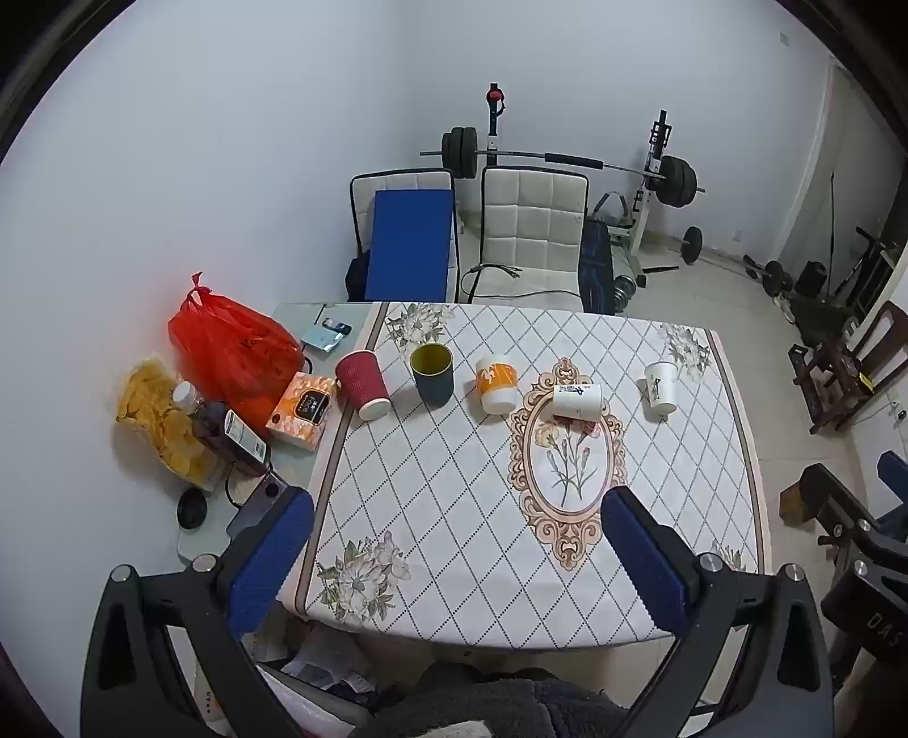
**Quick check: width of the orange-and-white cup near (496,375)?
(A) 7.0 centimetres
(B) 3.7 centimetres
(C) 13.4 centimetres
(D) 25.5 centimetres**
(A) 7.0 centimetres

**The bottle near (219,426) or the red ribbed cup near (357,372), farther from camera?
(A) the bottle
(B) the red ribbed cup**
(B) the red ribbed cup

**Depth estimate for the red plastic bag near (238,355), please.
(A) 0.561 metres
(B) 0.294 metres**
(A) 0.561 metres

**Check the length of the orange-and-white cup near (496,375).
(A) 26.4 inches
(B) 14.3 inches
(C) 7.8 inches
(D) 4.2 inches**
(D) 4.2 inches

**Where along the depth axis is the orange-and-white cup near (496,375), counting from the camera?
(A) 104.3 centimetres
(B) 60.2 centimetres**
(B) 60.2 centimetres

